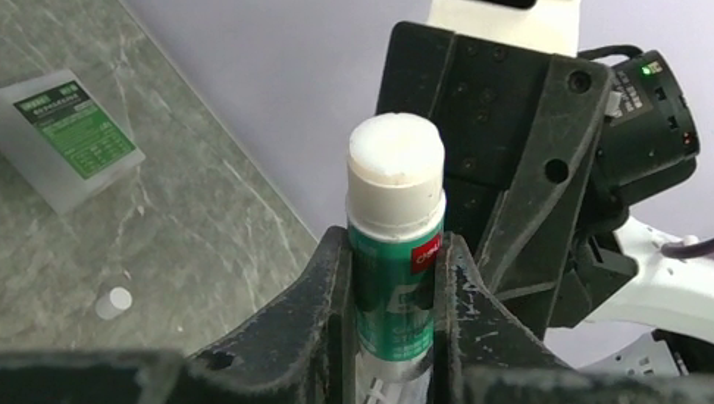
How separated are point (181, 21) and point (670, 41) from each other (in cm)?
59.9

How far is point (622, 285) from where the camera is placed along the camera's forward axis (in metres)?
0.345

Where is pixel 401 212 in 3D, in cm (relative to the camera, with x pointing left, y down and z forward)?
(-0.8, 0.2, 11.6)

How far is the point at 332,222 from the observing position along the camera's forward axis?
34.29 inches

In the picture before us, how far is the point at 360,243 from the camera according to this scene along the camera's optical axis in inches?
4.90

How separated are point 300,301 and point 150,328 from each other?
0.511 m

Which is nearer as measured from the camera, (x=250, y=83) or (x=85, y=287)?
(x=85, y=287)

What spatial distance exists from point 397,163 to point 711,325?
1.273 ft

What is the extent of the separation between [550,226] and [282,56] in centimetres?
64.7

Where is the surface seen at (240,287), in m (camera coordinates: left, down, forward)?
(0.119, 0.088, 0.684)

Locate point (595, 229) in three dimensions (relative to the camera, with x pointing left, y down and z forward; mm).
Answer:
(-125, 15, 322)

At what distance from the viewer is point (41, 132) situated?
1.757ft

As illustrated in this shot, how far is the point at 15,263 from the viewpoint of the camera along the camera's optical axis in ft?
1.685

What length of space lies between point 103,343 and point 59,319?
3.9 cm

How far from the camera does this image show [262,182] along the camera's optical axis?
80.8 cm

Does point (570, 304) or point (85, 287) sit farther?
point (85, 287)

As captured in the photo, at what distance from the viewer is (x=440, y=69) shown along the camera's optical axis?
213mm

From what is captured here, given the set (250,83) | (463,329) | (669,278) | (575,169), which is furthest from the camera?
(250,83)

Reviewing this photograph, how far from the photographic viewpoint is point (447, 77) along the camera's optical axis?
21.7cm

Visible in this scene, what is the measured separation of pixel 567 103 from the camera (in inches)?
7.90

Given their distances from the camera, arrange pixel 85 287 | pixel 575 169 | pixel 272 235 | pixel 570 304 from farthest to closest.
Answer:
pixel 272 235 > pixel 85 287 > pixel 570 304 > pixel 575 169

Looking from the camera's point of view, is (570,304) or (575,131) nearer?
(575,131)

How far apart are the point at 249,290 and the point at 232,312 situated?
1.54 inches
